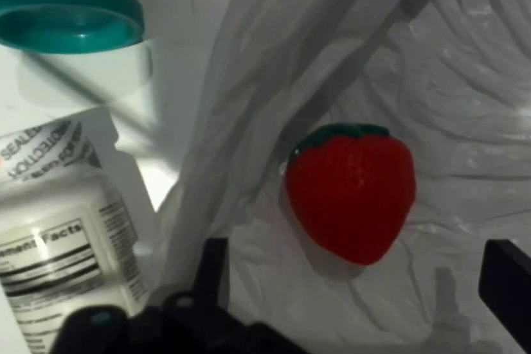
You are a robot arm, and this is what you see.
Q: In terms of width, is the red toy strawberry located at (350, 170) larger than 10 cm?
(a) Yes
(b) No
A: b
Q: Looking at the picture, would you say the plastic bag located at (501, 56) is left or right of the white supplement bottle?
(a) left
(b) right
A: b
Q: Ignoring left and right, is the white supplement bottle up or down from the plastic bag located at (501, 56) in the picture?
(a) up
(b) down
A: b
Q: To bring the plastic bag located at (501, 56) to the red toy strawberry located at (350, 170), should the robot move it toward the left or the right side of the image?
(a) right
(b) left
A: b
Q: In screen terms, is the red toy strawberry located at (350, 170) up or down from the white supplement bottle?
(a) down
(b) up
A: b
